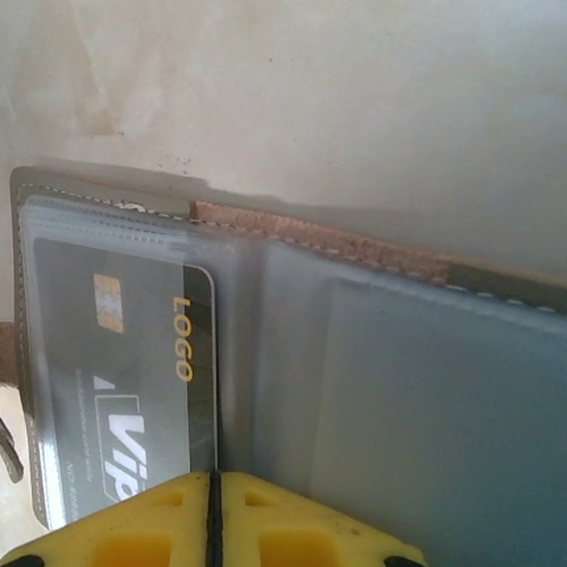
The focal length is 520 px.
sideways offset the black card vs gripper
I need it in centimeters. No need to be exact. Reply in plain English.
2 cm left or so.
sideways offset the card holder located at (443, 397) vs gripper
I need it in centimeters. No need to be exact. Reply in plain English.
3 cm right or so.
